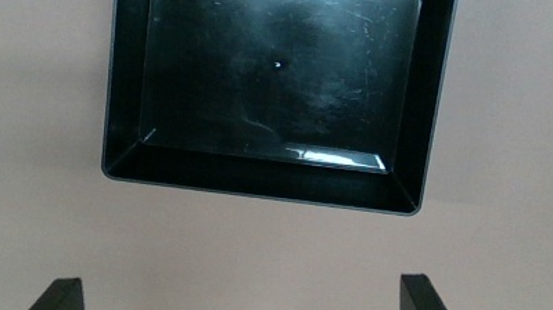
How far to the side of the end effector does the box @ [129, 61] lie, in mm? 141 millimetres to the left
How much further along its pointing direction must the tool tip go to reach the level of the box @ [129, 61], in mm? 407 millimetres
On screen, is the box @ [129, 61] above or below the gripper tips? above
